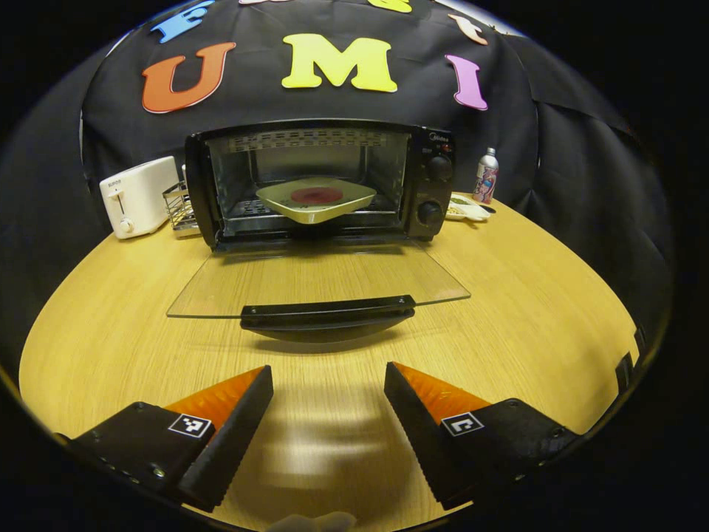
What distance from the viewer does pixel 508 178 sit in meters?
0.73

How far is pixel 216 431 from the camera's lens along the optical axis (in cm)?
5.9

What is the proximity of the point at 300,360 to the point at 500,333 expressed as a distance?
19.7 cm

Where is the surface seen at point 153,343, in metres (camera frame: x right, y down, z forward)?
(-0.195, 0.086, 0.156)

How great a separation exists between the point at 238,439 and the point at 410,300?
0.16 m

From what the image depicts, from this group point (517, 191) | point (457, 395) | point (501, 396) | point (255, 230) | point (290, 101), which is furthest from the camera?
point (517, 191)

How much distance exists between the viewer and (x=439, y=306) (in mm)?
234

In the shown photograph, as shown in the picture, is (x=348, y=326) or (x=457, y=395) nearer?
(x=457, y=395)

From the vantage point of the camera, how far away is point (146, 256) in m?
0.28

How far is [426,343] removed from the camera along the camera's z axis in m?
0.19

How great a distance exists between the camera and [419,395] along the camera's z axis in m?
0.10

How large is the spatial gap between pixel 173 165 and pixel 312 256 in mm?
462

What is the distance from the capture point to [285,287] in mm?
244

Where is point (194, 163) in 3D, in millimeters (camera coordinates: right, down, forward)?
(-177, -136, 199)

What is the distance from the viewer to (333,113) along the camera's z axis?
1.635 ft

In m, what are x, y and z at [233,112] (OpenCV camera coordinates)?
(-0.298, -0.458, 0.425)

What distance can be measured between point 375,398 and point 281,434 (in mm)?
75

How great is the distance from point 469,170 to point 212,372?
0.88 metres

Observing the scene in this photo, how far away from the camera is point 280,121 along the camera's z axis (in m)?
0.20

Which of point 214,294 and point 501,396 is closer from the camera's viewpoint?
point 501,396

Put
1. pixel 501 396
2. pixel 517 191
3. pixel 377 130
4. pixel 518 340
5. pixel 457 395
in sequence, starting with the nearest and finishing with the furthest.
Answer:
pixel 457 395
pixel 501 396
pixel 518 340
pixel 377 130
pixel 517 191

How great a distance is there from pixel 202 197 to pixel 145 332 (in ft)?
0.62

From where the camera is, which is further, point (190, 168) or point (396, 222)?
point (396, 222)
